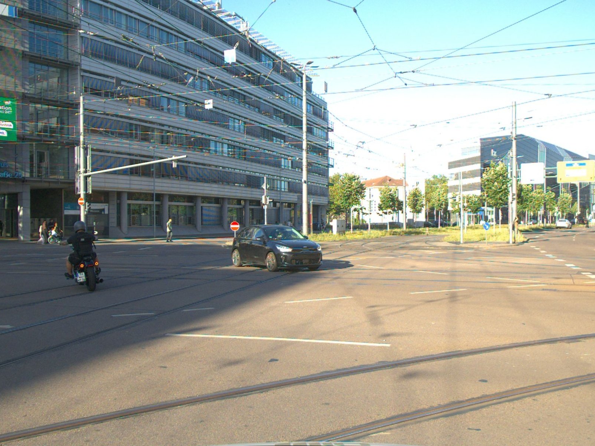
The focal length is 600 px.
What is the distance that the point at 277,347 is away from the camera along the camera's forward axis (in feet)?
23.8

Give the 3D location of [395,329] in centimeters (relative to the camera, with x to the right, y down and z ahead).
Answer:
(139, 143, 852)

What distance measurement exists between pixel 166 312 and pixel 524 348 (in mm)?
5952

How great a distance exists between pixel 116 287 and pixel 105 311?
4065mm

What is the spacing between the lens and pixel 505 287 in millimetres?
13855

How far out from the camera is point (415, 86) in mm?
18374

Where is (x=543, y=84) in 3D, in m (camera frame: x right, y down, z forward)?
(9.39, -5.05, 23.03)

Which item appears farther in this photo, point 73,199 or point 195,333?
point 73,199

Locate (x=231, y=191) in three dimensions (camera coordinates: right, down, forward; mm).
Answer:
(-8058, -3705, 73412)

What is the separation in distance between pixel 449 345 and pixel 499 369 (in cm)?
121

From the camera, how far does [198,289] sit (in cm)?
1407

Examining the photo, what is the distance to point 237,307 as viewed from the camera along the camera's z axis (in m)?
10.8

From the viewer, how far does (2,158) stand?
48.0 m

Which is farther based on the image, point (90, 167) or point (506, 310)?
point (90, 167)

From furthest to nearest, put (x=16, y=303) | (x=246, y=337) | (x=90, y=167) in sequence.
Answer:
1. (x=90, y=167)
2. (x=16, y=303)
3. (x=246, y=337)

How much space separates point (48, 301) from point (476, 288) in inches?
360

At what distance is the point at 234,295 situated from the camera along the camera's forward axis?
1273 centimetres

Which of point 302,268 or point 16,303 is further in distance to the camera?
point 302,268

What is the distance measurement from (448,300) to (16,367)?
7.82m

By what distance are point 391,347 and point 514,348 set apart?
145 cm

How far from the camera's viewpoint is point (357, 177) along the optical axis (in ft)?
196

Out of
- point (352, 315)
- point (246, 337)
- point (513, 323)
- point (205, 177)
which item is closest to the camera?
point (246, 337)

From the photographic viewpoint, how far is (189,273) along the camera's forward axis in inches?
728
